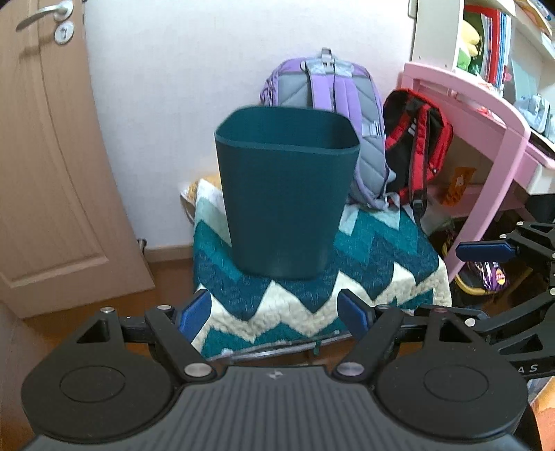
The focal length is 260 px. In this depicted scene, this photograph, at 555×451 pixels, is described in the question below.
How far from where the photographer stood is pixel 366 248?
1.973 ft

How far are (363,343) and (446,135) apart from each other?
730mm

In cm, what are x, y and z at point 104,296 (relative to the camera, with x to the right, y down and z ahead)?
(-68.0, 26.1, 85.6)

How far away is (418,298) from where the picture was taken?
636 mm

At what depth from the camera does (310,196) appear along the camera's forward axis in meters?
0.376

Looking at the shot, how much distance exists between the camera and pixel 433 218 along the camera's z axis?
33.97 inches

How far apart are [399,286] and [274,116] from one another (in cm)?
47.1

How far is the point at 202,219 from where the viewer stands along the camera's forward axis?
662 mm

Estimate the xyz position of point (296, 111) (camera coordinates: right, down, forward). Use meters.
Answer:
(0.045, -0.248, 0.495)

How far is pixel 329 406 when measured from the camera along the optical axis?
46 millimetres

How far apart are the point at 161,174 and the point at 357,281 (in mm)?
680

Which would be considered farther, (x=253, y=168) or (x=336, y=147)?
(x=336, y=147)

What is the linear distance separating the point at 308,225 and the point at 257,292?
179mm

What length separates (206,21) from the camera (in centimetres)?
51.1

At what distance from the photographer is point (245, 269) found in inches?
20.72

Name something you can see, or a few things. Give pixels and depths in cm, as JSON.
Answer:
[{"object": "teal trash bin", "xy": [284, 194], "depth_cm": 37.6}, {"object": "zigzag blanket", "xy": [312, 301], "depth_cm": 50.3}, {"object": "red backpack", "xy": [416, 138], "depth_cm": 63.7}, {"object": "purple backpack", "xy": [333, 90], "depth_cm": 60.6}]

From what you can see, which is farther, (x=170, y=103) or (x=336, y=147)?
(x=170, y=103)

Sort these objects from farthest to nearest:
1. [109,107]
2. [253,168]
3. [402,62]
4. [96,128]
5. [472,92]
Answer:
1. [402,62]
2. [109,107]
3. [96,128]
4. [472,92]
5. [253,168]
